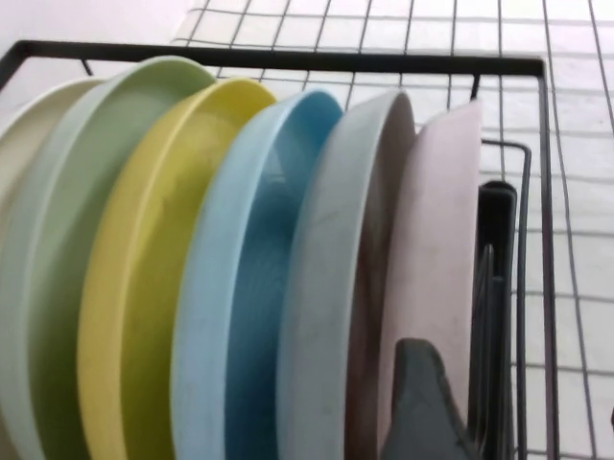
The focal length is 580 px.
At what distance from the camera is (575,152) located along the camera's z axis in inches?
17.82

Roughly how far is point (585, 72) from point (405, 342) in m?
0.495

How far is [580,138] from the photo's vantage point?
1.518ft

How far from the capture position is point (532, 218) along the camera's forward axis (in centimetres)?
41.7

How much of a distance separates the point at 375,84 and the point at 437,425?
19.12 inches

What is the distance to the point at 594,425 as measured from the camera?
31.5 centimetres

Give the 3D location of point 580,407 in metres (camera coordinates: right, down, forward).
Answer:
(0.148, 0.094, 0.322)

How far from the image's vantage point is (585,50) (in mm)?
542

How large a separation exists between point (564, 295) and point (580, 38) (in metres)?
0.306

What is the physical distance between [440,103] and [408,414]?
0.458 meters

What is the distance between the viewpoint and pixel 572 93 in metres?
0.501

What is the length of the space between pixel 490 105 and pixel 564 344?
23.3 cm

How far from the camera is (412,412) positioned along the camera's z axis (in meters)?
0.085

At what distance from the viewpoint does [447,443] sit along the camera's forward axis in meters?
0.077

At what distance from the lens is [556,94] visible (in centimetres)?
50.3

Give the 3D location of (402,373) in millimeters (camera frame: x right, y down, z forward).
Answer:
(15, 23, 97)

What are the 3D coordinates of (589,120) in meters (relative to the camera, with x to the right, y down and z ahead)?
(0.226, -0.093, 0.476)
